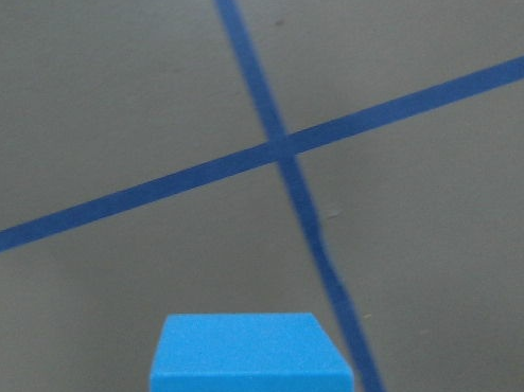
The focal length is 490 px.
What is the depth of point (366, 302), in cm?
23.6
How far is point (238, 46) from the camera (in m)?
0.239
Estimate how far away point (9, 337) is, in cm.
25.0
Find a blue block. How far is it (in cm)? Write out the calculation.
Location: (230, 371)
Endpoints: (151, 371), (351, 371)
Size in pixels = 351 - 151 = 200 px
True size ≈ 4.8 cm
Depth = focal length · true size / size in pixels = 490 · 4.8 / 200 = 11.8 cm
